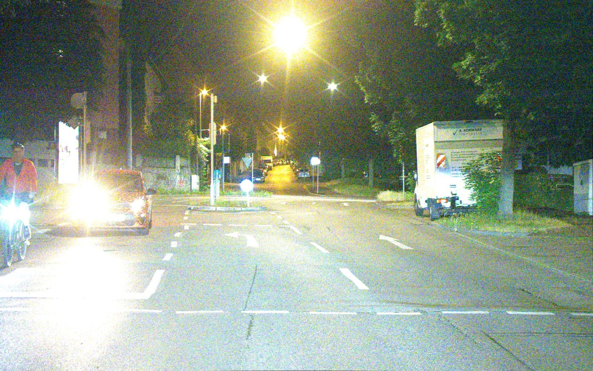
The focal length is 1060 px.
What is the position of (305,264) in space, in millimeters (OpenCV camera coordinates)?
(183, 1362, 17588)

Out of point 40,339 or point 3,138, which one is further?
point 3,138

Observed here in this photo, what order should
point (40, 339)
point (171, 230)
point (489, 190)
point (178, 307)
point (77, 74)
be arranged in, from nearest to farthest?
1. point (40, 339)
2. point (178, 307)
3. point (171, 230)
4. point (489, 190)
5. point (77, 74)

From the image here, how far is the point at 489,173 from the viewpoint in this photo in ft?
96.4

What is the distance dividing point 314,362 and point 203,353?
1002 mm

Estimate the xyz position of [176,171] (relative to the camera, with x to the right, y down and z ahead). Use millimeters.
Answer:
(-8023, -725, 72121)

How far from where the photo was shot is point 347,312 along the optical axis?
11.7m

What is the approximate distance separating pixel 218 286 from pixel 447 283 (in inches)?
129

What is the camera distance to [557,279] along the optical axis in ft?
51.4

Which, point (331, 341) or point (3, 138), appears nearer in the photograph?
point (331, 341)

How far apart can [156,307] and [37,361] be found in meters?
3.32

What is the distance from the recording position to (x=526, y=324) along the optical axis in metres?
10.8

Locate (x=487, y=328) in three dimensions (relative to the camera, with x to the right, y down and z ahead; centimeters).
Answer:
(192, 145, 1050)

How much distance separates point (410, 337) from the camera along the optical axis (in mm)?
9946

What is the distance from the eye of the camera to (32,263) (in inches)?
671

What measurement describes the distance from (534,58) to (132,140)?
56.8m

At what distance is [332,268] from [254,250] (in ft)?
11.1

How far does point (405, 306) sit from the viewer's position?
12.0m

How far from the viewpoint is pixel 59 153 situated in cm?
6424

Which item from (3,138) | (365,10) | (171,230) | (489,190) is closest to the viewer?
(171,230)

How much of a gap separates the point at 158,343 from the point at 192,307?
98.2 inches

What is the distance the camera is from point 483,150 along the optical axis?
31497 millimetres

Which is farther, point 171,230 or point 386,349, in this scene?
point 171,230
